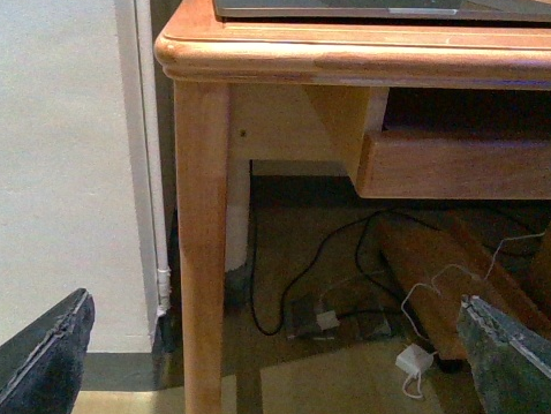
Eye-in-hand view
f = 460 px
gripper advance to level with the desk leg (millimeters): 238
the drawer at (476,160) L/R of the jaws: right
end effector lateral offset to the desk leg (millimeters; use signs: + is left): 33
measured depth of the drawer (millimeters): 320
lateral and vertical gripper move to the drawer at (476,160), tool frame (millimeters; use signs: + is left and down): (-161, 59)
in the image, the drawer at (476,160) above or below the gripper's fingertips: above
